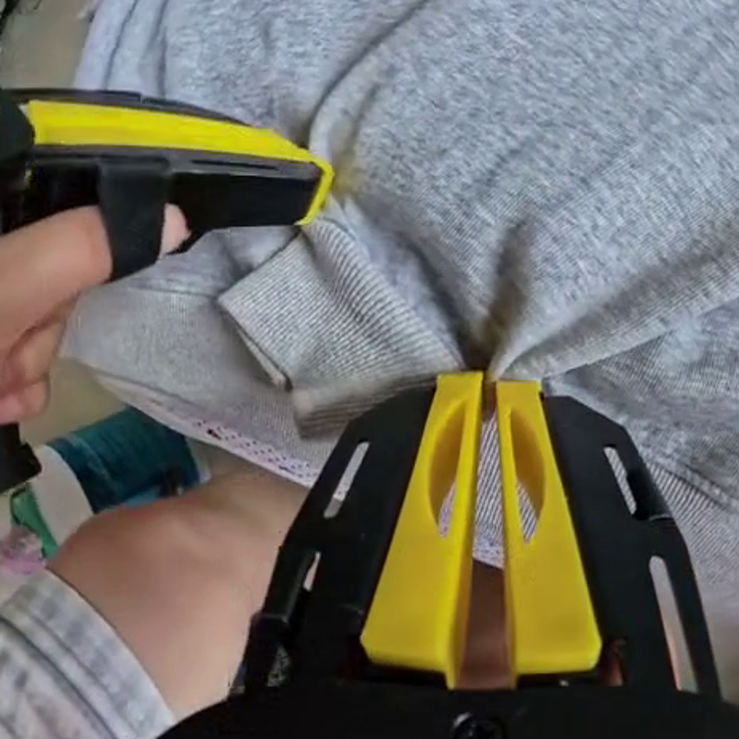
need distance pixel [728, 150] to pixel [505, 120]
In m, please. A rough figure will do. Return JSON. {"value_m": 0.10}
For this image, determine the depth of pixel [685, 243]. In m, please. A rough figure will do. Return JSON. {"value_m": 0.14}
Estimate the distance that separates pixel [685, 243] and pixel [588, 163]. In m, please. A rough figure will do. Return JSON. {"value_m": 0.05}
camera distance: pixel [340, 51] less than pixel [409, 581]? Return JSON. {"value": false}
